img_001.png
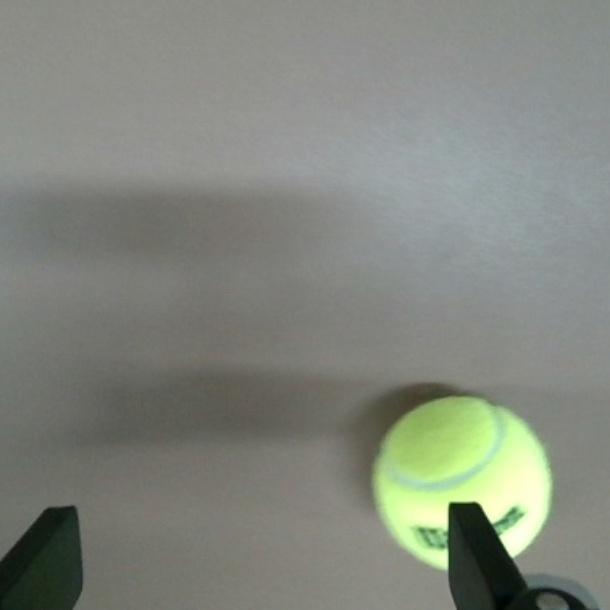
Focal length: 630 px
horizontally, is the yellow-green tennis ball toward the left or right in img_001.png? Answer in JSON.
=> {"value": "right"}
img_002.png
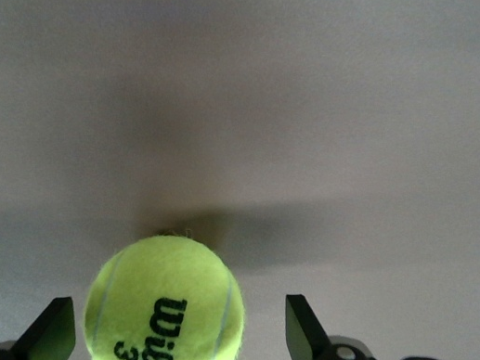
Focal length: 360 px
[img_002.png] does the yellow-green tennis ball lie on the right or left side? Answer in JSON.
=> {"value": "left"}
